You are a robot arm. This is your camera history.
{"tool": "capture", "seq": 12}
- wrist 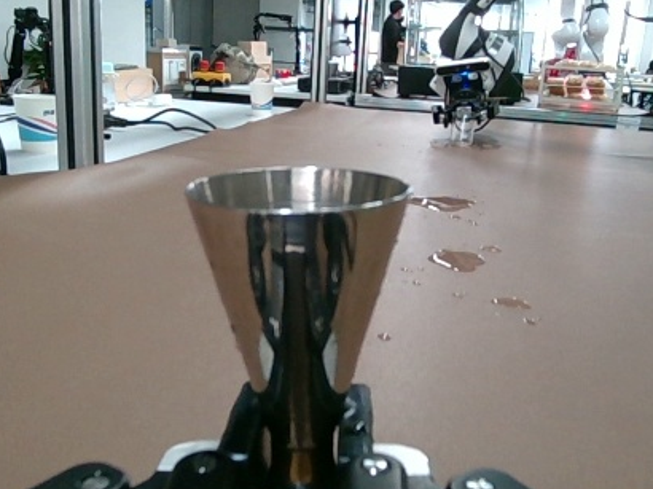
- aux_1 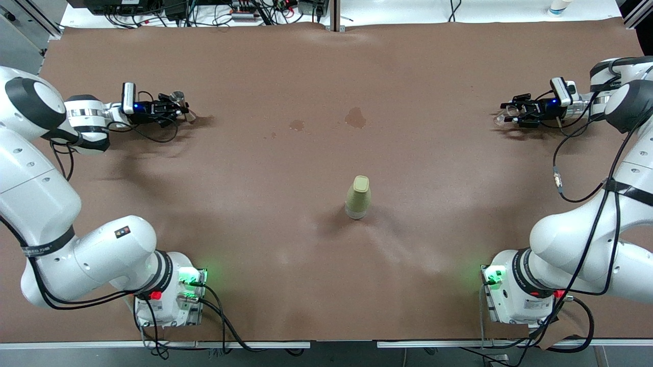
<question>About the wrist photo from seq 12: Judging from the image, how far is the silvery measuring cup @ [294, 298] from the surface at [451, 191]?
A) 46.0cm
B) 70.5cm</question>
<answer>B</answer>
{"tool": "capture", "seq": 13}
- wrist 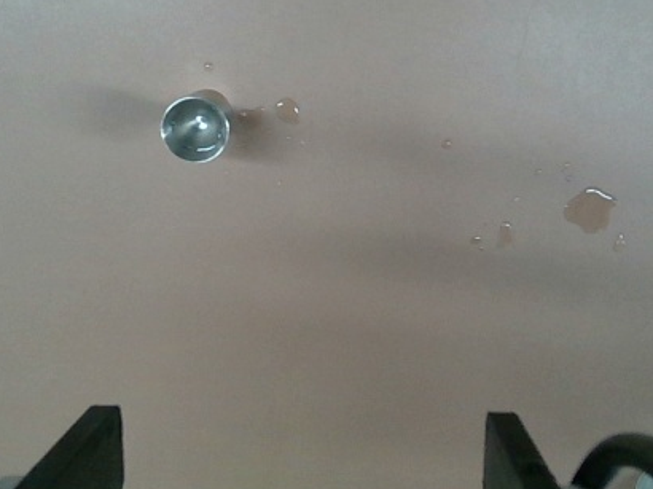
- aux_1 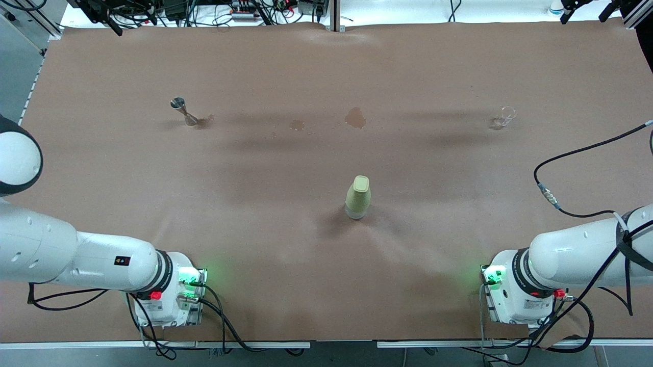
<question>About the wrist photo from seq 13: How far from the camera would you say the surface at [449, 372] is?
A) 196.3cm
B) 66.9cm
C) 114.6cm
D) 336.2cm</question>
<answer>B</answer>
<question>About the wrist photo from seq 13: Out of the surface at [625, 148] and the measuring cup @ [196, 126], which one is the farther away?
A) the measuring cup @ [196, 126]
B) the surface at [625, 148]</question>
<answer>B</answer>
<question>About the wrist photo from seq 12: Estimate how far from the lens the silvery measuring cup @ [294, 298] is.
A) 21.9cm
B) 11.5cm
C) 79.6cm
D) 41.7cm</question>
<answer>B</answer>
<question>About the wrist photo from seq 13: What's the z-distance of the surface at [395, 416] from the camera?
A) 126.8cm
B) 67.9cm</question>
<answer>B</answer>
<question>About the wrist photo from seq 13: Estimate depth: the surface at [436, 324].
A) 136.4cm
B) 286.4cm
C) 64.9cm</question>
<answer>C</answer>
